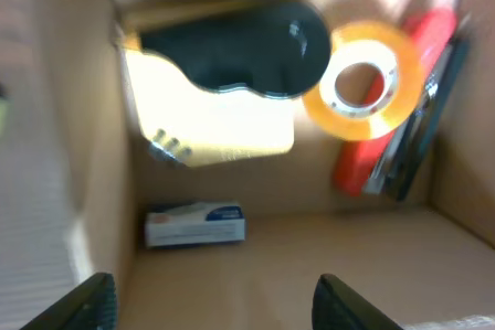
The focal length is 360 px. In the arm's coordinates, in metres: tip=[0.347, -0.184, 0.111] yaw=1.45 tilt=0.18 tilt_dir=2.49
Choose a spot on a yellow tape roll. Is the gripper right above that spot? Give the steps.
Yellow tape roll: at (369, 42)
Spot straight below the gripper: (191, 164)
Gap right in the image ~ 0.083 m
Gap up in the image ~ 0.068 m
Image right, in the arm's axes = (cos(yaw), sin(yaw)) = (cos(1.45), sin(1.45)) = (0.121, 0.993)
Image up, in the arm's axes = (-sin(yaw), cos(yaw)) = (-0.993, 0.121)
Move = gap right * image right + gap up * image up = 0.083 * (0.121, 0.993) + 0.068 * (-0.993, 0.121) = (-0.057, 0.091) m
Goal = tip + move = (0.347, -0.184) + (-0.057, 0.091) = (0.290, -0.093) m
Length of the move = sqrt((-0.057)**2 + 0.091**2) = 0.107 m
Lined up (within 0.02 m)? 0.107 >= 0.02, so no
